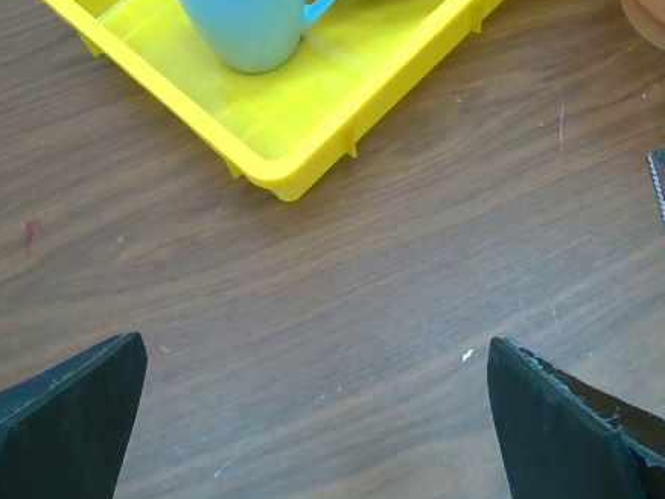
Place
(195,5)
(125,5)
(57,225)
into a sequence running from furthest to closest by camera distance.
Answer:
1. (125,5)
2. (57,225)
3. (195,5)

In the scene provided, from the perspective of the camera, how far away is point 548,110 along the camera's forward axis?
1.239 ft

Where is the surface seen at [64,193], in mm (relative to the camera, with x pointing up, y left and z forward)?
(36, 176, 391)

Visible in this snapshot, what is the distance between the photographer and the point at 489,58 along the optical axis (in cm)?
39.7

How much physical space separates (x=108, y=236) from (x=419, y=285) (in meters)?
0.196

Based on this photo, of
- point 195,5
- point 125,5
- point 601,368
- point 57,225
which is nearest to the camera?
point 601,368

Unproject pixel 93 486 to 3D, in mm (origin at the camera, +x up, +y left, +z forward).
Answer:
(-48, 48, 120)

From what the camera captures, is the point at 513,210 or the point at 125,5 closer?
the point at 513,210

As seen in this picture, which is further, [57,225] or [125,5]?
[125,5]

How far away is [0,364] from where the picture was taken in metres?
0.352

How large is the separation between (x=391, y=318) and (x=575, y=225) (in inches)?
4.85

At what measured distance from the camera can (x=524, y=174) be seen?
0.363 metres

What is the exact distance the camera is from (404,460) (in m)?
0.310

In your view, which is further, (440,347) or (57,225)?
(57,225)

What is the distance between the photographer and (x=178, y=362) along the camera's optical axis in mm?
342

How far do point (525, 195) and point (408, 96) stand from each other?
10.2 cm

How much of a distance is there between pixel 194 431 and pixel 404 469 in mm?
116

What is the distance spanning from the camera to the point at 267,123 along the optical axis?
392 millimetres

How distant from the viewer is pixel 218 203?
377 mm

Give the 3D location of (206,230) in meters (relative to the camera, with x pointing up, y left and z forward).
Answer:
(0.012, 0.078, 0.371)

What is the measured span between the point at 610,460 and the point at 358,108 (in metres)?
0.263

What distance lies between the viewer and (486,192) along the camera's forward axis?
361mm

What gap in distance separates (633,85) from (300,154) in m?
0.229
